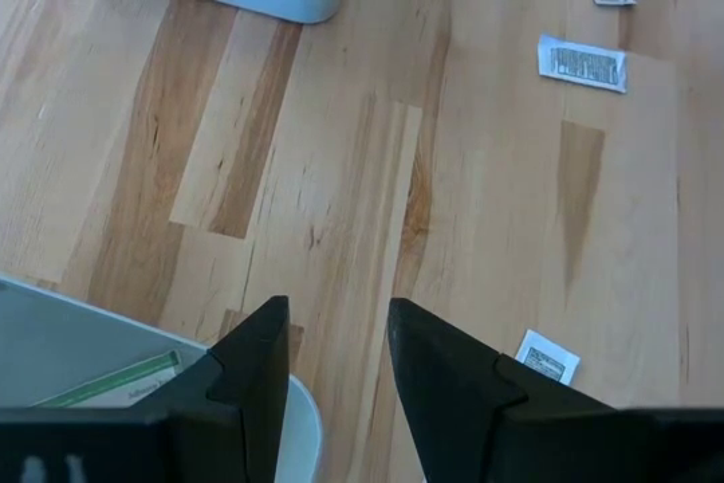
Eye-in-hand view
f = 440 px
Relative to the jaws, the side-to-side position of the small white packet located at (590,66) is 18.8cm right.
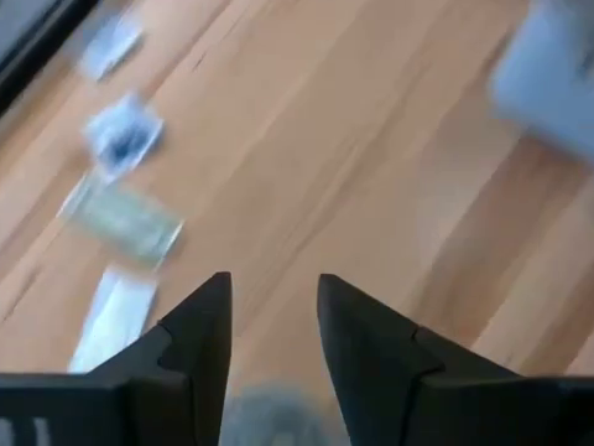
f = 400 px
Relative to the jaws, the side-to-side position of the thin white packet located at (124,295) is 9.1cm left.
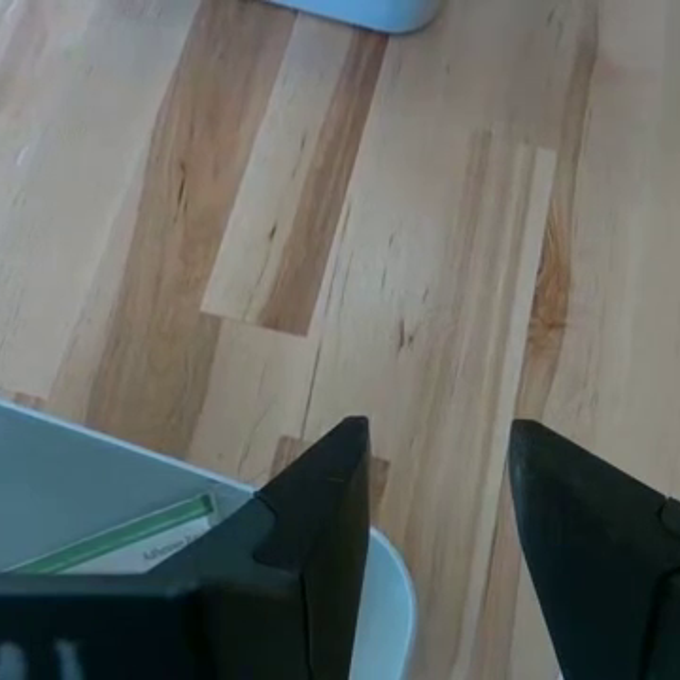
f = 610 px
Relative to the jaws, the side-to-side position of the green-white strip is 8.3cm left.
